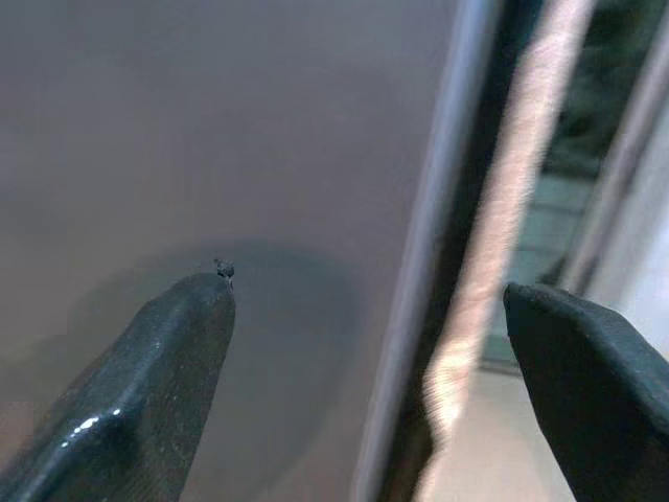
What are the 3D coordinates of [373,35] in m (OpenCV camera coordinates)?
(0.012, -0.077, 0.145)

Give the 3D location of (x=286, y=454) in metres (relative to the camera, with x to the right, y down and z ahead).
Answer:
(-0.027, 0.100, 0.212)

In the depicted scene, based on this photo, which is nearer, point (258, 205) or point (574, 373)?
point (574, 373)

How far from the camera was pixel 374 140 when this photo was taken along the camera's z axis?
15.8cm

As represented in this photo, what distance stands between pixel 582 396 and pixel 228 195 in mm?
136

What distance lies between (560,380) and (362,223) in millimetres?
103

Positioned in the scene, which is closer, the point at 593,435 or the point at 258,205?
the point at 593,435

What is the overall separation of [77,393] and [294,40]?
5.13 inches

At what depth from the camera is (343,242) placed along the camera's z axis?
0.17 metres

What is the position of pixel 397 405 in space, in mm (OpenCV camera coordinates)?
(28, 73, 204)

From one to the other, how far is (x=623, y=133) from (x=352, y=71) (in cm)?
127.0

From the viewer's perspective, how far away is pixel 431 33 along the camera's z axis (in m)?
0.14

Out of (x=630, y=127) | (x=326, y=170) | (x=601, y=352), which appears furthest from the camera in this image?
(x=630, y=127)

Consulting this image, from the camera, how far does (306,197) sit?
16.6 cm

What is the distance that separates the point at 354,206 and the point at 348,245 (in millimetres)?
16

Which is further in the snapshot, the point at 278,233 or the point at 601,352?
the point at 278,233

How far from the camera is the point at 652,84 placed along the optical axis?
1.06 metres

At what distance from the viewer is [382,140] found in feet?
0.52

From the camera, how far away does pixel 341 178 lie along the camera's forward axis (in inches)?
6.42

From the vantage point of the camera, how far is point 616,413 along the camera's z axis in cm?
6.3

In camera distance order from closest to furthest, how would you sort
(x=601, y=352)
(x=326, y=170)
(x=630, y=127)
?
1. (x=601, y=352)
2. (x=326, y=170)
3. (x=630, y=127)

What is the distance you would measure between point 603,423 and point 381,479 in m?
0.18

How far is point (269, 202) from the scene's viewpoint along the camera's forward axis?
0.549 feet
